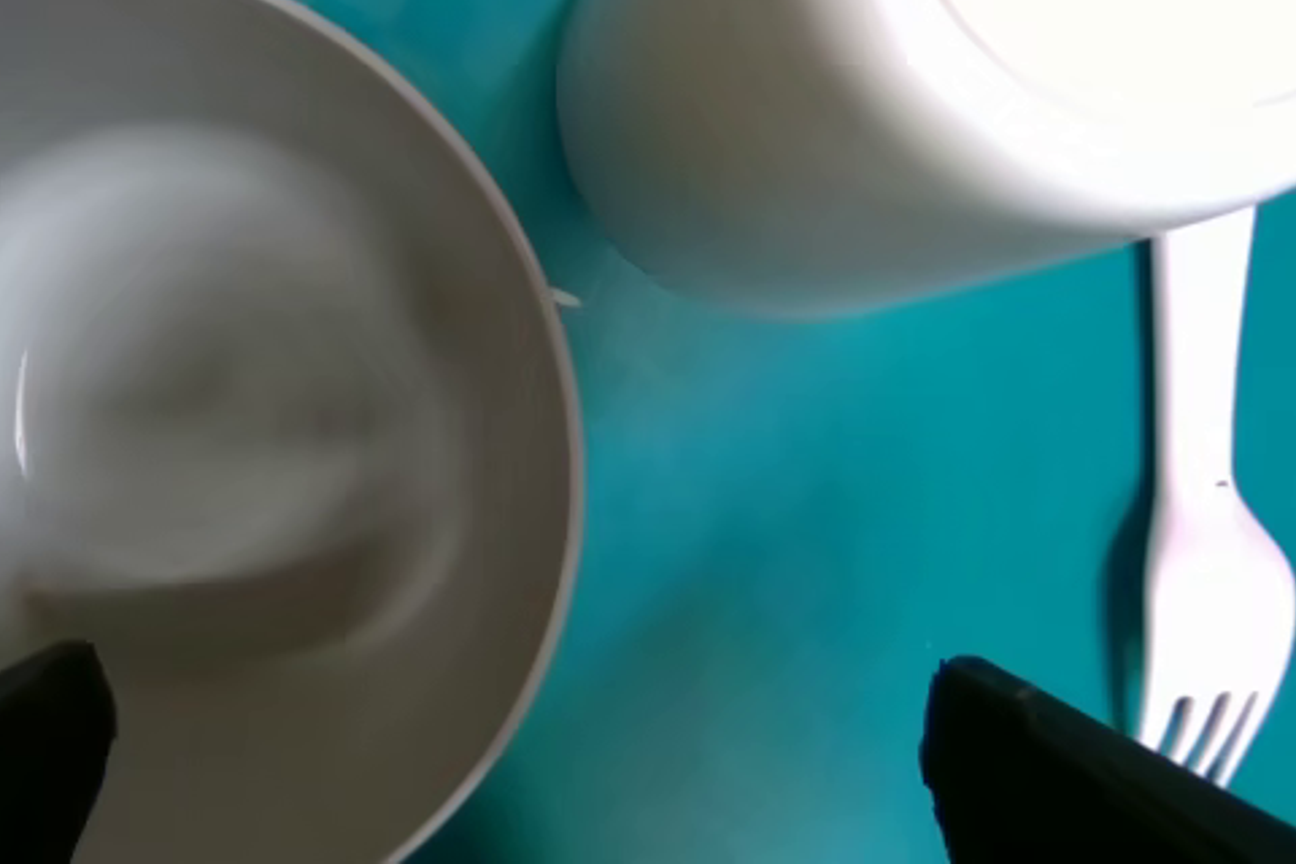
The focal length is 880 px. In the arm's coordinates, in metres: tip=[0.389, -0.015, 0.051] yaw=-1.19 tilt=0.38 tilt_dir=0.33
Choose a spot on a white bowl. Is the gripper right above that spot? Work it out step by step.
White bowl: at (101, 292)
Spot straight below the gripper: (511, 653)
Gap right in the image ≈ -0.066 m
Gap up in the image ≈ 0.044 m
Image right, in the arm's axes = (cos(yaw), sin(yaw)) = (cos(-1.19), sin(-1.19)) = (0.372, -0.928)
Image up, in the arm's axes = (-sin(yaw), cos(yaw)) = (0.928, 0.372)
Move = gap right × image right + gap up × image up = -0.066 × (0.372, -0.928) + 0.044 × (0.928, 0.372) = (0.016, 0.078) m
Goal = tip + move = (0.389, -0.015) + (0.016, 0.078) = (0.405, 0.063) m
Length of the move = √(0.016² + 0.078²) = 0.080 m
Lined up (within 0.02 m)? 0.080 ≥ 0.02, so no
